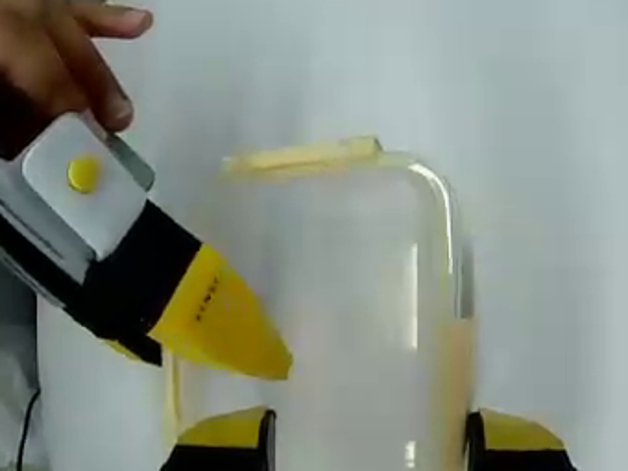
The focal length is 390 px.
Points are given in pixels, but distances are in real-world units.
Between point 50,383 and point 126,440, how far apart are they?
0.399ft

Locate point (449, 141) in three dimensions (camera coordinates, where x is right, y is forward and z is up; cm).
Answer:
(7.1, 19.5, 5.1)

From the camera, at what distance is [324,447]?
0.19 metres

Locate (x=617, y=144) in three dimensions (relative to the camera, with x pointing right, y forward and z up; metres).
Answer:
(0.159, 0.158, 0.050)

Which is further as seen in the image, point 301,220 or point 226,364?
point 301,220

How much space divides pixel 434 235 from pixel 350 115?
86 millimetres

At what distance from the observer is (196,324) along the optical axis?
0.09 metres

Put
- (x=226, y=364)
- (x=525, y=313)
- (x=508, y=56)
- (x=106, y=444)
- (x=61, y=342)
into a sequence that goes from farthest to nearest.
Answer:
1. (x=61, y=342)
2. (x=106, y=444)
3. (x=508, y=56)
4. (x=525, y=313)
5. (x=226, y=364)

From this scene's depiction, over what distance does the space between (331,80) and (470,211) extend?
4.60 inches

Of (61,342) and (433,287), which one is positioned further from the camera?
(61,342)

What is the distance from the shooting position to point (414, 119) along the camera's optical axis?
8.04 inches

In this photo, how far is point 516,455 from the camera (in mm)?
73

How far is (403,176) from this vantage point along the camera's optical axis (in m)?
0.20

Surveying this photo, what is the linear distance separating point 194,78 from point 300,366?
0.22m

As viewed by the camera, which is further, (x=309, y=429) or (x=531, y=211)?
(x=309, y=429)

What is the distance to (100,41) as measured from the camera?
0.36 meters

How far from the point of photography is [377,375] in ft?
0.62

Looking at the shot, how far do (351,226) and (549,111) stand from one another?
126mm

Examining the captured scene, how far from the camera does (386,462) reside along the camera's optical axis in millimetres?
178

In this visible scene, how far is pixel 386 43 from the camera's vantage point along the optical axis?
220 mm

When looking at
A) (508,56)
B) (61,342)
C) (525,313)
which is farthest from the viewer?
(61,342)

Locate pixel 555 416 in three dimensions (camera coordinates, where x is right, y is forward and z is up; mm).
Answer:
(115, 150, -89)

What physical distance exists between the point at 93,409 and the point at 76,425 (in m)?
0.04
